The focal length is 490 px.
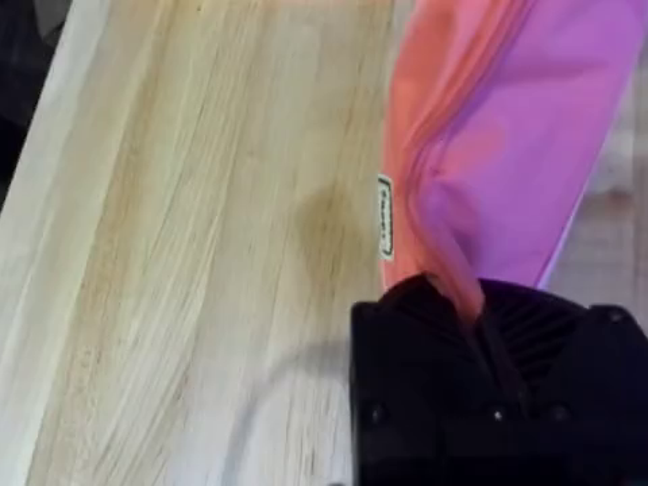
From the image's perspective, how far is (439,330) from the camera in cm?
13.8

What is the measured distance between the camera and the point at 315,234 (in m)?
0.29

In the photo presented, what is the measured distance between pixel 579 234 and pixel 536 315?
0.411ft

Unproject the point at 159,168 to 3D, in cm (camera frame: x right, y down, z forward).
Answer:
(-11.0, -5.0, 33.5)

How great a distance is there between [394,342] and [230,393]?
16.9 centimetres

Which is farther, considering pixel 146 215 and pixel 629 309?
pixel 146 215

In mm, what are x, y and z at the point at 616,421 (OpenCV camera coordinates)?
(61, 37, 100)

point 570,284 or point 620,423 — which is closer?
point 620,423

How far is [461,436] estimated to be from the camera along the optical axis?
0.323ft

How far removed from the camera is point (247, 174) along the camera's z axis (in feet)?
1.03

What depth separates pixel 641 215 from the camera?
240mm

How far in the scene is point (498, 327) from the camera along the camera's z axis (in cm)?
14.1

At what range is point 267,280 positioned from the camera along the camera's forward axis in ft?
0.94

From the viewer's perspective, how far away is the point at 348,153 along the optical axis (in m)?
0.30

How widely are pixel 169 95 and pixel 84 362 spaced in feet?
0.61

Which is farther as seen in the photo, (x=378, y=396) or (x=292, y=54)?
(x=292, y=54)

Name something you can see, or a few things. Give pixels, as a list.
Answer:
- pink fabric (508, 123)

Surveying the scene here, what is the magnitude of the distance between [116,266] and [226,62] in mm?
157
